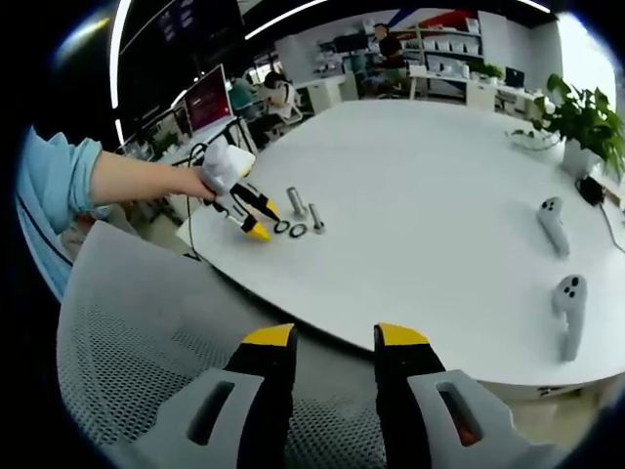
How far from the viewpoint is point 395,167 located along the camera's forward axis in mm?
456

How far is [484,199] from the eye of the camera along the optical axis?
1.047ft

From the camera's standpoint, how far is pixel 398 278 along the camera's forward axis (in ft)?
0.884

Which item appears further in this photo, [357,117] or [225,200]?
[357,117]

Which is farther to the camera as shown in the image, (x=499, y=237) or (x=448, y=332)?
(x=499, y=237)

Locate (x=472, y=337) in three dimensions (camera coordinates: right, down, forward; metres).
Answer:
(0.178, 0.125, 0.182)

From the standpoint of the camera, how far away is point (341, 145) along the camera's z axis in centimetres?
61.7

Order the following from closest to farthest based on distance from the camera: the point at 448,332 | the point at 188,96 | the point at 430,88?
the point at 448,332
the point at 188,96
the point at 430,88

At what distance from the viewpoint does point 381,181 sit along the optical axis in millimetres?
431

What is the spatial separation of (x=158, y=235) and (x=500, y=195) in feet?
11.220

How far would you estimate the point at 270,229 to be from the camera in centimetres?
41.2

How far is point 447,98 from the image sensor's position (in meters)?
3.352

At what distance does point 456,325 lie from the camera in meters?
0.200

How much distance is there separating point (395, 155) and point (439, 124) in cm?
33.3

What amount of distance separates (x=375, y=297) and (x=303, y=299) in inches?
4.02

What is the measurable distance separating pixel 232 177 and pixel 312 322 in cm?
24.0

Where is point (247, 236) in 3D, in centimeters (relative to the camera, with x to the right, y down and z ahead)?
(-16.6, 0.4, 41.6)

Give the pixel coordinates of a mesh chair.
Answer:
(127,342)
